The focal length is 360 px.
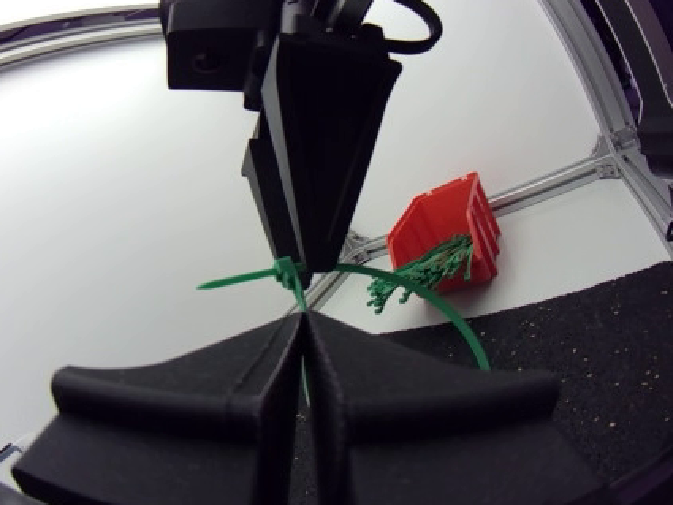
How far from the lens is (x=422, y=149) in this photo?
30.09 inches

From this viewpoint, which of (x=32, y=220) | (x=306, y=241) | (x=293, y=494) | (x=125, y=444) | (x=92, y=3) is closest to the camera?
(x=125, y=444)

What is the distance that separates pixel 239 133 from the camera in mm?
813

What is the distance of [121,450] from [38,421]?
1.878 ft

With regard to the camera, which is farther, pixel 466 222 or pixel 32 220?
pixel 466 222

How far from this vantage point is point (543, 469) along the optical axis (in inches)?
1.26

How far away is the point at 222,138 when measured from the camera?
0.768 meters

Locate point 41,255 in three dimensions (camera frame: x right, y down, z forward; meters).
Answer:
(-0.455, 0.016, 0.422)

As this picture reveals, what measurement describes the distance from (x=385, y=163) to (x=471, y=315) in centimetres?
46.6

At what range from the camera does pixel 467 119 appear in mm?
682

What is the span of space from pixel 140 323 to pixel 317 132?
545 millimetres

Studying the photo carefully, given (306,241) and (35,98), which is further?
(35,98)

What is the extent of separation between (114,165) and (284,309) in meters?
0.468

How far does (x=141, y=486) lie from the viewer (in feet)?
0.093

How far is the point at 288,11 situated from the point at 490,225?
0.532 metres

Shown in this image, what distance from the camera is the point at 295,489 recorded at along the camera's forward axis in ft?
1.024

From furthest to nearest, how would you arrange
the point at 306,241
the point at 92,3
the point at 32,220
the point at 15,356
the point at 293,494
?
the point at 92,3 > the point at 32,220 > the point at 15,356 > the point at 293,494 > the point at 306,241

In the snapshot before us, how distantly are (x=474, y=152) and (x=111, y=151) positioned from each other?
0.731 metres

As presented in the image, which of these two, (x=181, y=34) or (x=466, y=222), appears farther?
(x=466, y=222)

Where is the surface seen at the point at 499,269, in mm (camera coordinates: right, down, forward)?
(261, 31, 532)

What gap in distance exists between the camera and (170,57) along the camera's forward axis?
14.0 cm

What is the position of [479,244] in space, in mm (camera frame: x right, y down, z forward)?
(198, -8, 472)

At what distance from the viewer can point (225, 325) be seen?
2.186 feet
